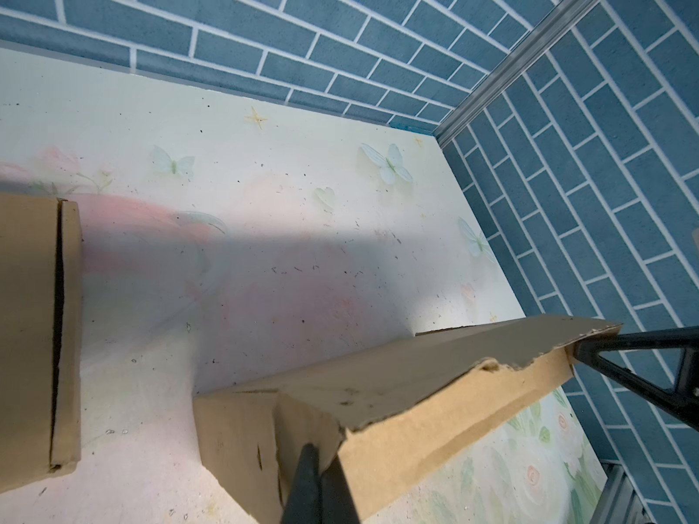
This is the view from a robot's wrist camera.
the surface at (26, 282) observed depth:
15.6 cm
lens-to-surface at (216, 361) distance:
24.8 cm
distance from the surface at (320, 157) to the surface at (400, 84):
24.7 cm
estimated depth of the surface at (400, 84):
58.6 cm
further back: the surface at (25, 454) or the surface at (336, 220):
the surface at (336, 220)
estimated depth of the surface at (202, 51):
37.4 cm
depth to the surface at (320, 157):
45.5 cm
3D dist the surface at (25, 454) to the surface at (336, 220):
35.7 cm
